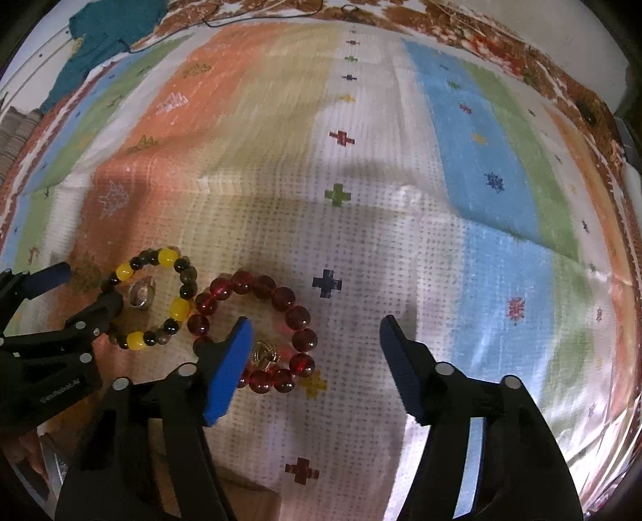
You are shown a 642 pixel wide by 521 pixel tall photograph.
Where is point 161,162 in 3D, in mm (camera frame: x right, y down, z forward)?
(-128, -81, 157)

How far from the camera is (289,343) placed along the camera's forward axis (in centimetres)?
12.7

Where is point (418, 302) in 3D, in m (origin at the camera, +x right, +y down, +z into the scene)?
(0.057, 0.023, 0.134)

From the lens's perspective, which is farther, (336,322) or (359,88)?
(359,88)

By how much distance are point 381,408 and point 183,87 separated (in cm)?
35.5

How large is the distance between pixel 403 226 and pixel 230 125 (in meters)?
0.16

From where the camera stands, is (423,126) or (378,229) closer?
(378,229)

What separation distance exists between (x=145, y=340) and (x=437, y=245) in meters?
0.19

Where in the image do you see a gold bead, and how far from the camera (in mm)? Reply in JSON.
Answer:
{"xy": [264, 354], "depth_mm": 124}

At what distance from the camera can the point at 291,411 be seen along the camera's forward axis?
0.380 feet

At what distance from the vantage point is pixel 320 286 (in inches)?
5.41

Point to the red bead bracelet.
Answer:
(297,317)

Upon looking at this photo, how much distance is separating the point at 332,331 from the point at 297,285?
3.2 centimetres

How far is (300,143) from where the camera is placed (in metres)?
0.17

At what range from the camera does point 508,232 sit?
15.4cm

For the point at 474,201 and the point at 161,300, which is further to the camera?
the point at 474,201

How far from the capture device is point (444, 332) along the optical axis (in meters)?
0.13

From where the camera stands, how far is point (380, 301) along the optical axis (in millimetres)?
134

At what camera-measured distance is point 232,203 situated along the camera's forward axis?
15.2cm
